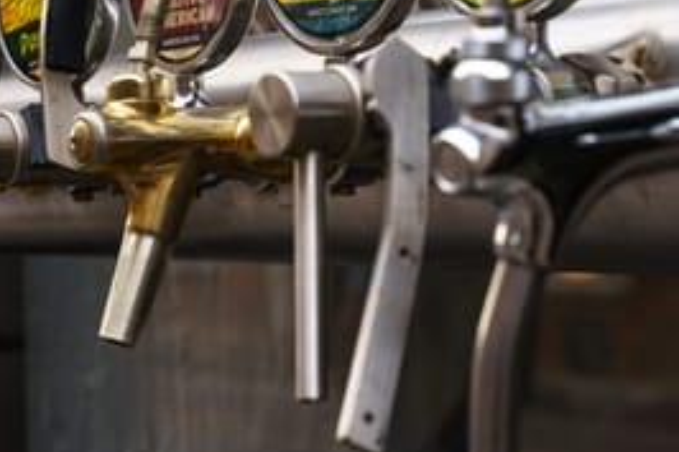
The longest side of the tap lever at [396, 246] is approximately 0.130 metres.
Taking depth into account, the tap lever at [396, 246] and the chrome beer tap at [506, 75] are 0.071 metres apart.
